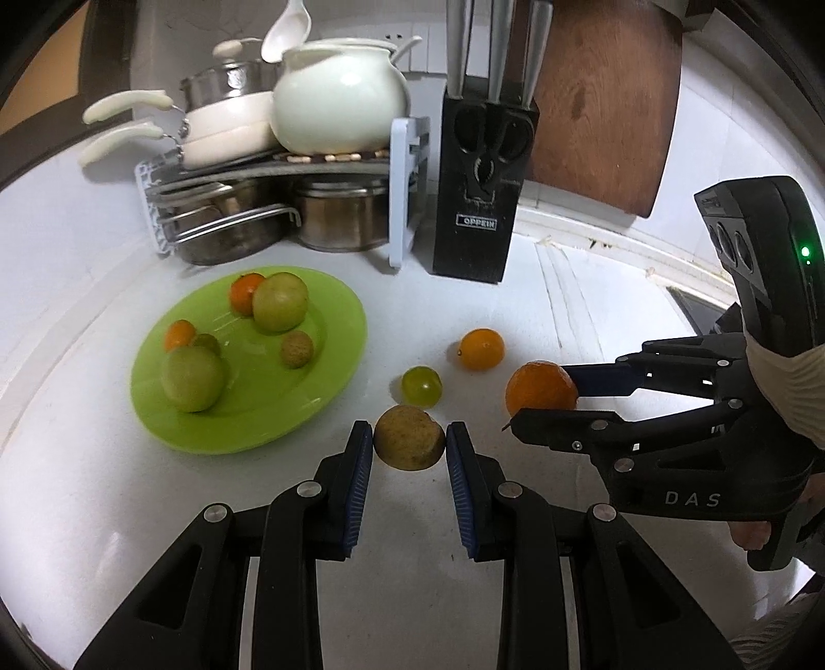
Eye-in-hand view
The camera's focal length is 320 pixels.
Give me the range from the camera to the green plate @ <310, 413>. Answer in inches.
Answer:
8 in
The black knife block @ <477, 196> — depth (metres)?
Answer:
0.29 m
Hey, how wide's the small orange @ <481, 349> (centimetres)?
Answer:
4 cm
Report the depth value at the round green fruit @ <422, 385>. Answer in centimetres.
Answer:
21 cm
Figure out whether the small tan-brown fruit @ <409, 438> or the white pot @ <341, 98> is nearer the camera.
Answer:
the small tan-brown fruit
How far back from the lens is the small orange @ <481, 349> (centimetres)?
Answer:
23 cm
